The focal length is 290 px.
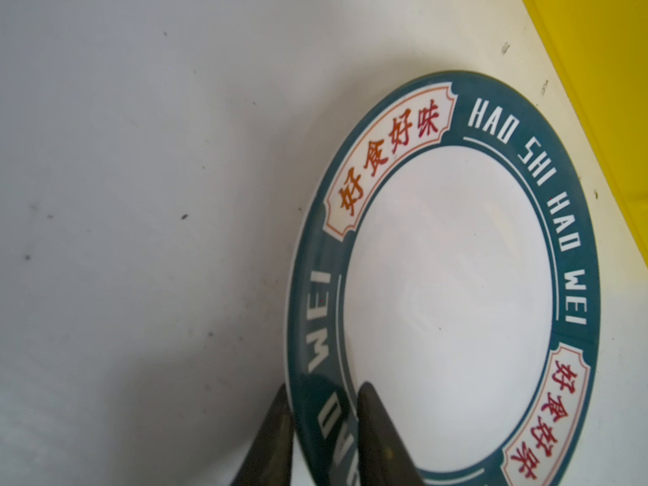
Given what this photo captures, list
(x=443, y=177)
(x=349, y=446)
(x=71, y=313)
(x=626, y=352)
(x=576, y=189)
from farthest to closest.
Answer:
(x=626, y=352), (x=576, y=189), (x=443, y=177), (x=349, y=446), (x=71, y=313)

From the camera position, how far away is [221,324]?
8.4cm

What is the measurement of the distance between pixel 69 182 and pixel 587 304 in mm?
227

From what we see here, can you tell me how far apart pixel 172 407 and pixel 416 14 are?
159 millimetres

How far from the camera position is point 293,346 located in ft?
0.259

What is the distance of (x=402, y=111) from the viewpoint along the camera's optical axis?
100mm

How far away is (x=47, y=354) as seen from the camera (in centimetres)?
6.8

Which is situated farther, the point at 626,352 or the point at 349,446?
the point at 626,352

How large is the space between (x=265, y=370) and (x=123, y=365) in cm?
3.7

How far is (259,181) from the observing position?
89mm

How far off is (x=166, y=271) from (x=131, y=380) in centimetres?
2.7

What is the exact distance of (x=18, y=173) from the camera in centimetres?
6.5

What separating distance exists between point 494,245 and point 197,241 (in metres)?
0.130

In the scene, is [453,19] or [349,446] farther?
[453,19]

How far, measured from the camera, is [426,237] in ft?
0.391

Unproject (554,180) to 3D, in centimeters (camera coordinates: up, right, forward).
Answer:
(3.0, 11.8, 14.7)

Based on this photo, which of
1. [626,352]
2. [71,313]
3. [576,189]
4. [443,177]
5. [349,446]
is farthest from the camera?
[626,352]

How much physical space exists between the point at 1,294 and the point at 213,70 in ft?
0.237

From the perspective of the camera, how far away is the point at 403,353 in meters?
0.115

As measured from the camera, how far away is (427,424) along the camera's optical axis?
12.0 cm

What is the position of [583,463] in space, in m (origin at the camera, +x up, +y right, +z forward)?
(-0.123, 0.156, 0.176)

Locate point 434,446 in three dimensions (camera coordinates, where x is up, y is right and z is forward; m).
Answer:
(-0.077, 0.045, 0.121)

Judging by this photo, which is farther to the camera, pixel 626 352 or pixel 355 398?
pixel 626 352
